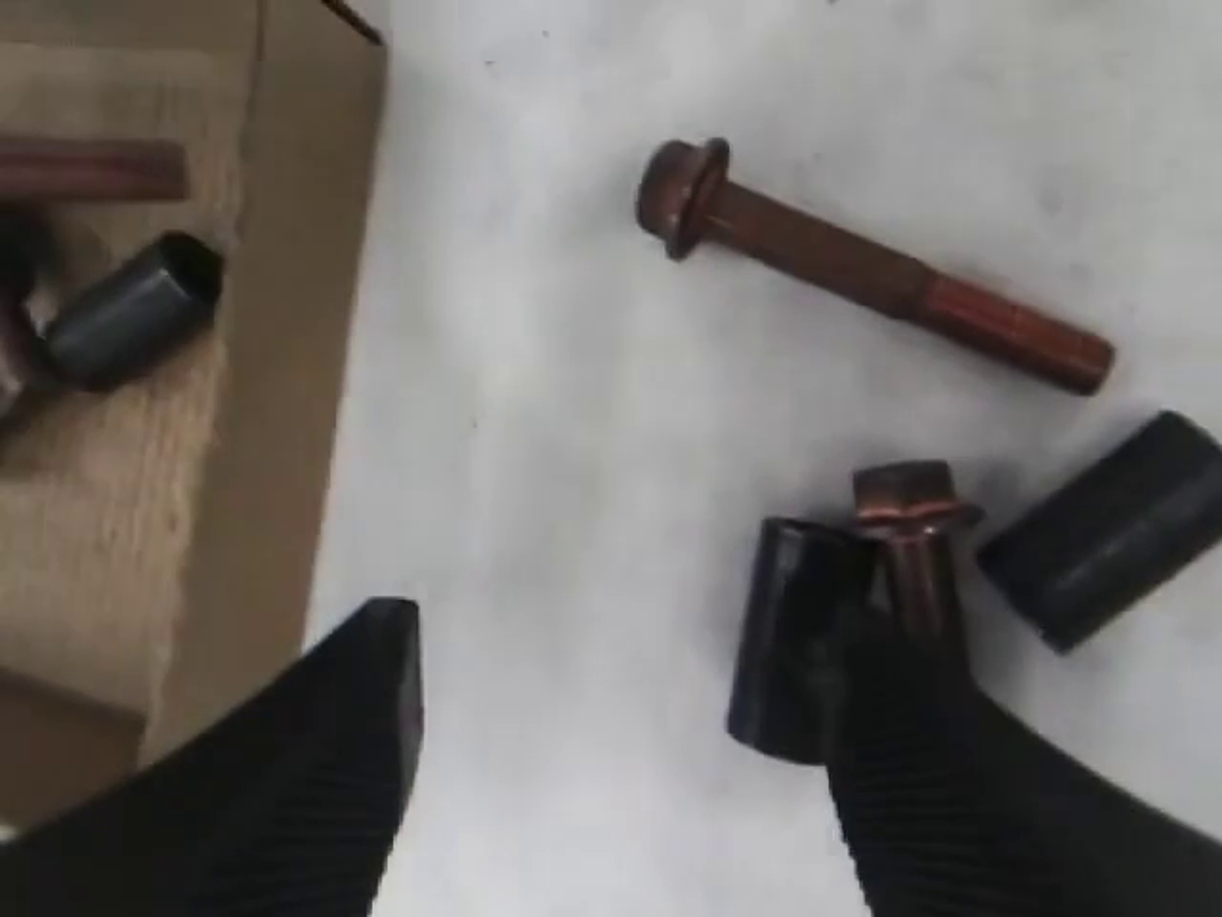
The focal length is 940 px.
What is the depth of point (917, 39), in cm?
15.3
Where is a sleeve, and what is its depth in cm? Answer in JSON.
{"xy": [795, 633], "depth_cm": 14.1}
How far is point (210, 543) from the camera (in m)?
0.15
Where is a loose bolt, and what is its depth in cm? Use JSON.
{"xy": [867, 268], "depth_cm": 14.6}
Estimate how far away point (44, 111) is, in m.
0.21
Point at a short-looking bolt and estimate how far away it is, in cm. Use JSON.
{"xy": [913, 501], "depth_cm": 13.9}
